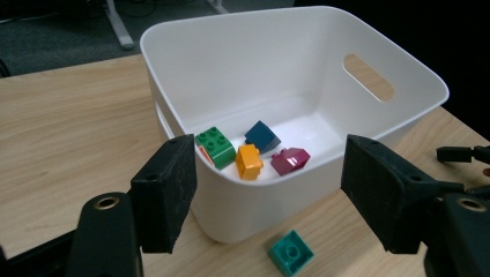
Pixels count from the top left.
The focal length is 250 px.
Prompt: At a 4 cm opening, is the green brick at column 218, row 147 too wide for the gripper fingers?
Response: no

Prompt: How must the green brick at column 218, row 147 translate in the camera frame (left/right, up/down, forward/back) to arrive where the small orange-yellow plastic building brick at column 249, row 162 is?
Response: right: 3.6 cm, down: 1.7 cm, back: 0.8 cm

